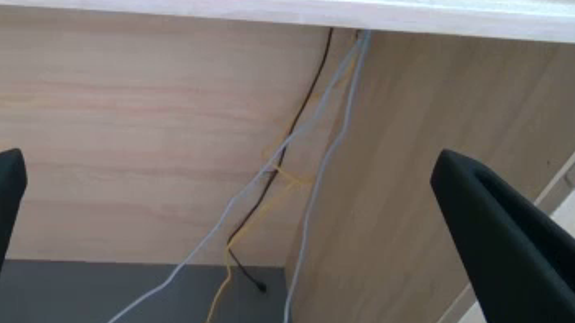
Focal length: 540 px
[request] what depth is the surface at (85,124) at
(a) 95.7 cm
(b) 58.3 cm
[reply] a
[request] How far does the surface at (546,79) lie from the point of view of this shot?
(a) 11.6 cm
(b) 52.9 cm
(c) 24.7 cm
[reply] b
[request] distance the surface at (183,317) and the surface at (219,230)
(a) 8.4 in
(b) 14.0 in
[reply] a
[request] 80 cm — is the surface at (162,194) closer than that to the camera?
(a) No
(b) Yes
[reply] a
